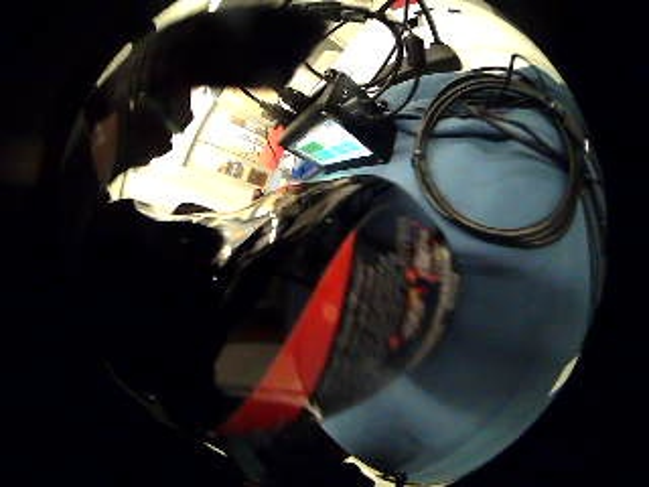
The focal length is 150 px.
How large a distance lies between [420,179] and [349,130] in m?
0.089

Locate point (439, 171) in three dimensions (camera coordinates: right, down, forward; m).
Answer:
(0.095, -0.055, 0.109)

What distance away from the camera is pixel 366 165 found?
0.612ft

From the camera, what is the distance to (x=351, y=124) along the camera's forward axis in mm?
139

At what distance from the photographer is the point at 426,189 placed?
0.357 ft

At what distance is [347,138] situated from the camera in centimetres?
15.2

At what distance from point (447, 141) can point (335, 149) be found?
0.129m

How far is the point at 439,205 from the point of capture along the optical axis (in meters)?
0.099

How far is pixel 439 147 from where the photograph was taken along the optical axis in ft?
0.364

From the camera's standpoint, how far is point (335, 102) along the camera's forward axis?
12.1 cm

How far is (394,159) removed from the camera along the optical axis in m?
0.152

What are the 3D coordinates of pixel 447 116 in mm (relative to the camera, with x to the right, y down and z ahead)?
(120, -120, 103)

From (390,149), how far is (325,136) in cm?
7.9

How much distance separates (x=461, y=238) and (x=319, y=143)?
183 millimetres

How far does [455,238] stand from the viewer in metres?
0.088

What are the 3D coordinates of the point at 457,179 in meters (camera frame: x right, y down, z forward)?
(0.102, -0.044, 0.095)
